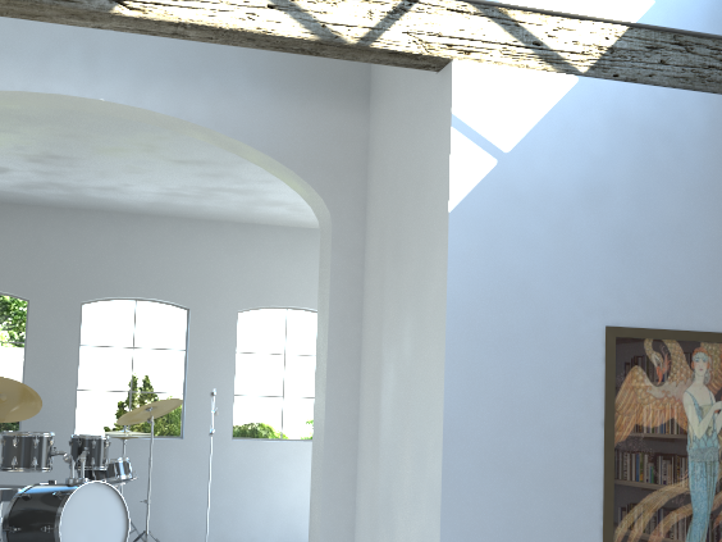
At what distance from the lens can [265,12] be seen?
4.26m

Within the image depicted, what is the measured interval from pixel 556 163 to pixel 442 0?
776mm

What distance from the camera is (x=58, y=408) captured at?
10091 mm

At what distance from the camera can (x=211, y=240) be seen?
1059 cm

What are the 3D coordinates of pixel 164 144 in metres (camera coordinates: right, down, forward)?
(-1.30, -0.84, 7.64)

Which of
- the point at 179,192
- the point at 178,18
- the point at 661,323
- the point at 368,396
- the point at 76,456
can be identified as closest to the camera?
the point at 178,18

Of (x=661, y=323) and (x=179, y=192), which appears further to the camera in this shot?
(x=179, y=192)

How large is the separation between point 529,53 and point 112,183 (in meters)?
5.26

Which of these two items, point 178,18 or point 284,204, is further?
point 284,204

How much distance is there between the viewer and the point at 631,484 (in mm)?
4400

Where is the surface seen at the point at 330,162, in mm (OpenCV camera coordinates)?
(-144, -530, 5571)

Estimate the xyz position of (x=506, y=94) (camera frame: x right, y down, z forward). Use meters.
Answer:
(0.57, -0.69, 4.45)

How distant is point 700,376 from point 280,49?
2.12 m

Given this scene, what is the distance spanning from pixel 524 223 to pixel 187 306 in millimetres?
6464

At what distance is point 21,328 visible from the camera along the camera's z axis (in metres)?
10.2

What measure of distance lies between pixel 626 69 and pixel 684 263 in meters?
0.83

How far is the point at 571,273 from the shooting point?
4439 mm

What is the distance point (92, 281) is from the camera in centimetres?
1028

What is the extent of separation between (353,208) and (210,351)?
5.18 m

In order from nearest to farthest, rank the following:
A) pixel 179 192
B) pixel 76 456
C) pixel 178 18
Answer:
pixel 178 18, pixel 76 456, pixel 179 192

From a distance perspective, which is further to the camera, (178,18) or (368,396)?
(368,396)

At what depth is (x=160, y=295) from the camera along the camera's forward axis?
410 inches

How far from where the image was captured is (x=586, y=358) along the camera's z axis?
14.5ft
